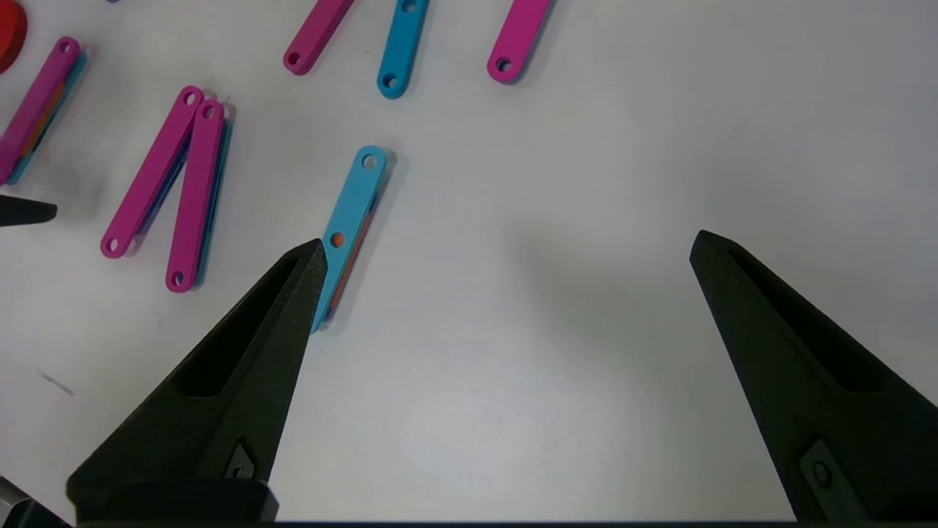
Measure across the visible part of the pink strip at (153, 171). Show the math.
Actual size ≈ 12.8 cm
Opposite edges: (109, 257), (198, 88)
Apparent size = √((198 - 109)² + (257 - 88)²) = 191 px
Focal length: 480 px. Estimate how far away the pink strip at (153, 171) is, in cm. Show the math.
Depth = focal length × actual size / apparent size = 480 × 12.8 / 191 = 32.2 cm
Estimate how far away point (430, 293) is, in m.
0.276
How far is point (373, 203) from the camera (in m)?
0.291
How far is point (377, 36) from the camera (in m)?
0.307
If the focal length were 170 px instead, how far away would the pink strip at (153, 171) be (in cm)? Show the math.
Depth = focal length × actual size / apparent size = 170 × 12.8 / 191 = 11.4 cm
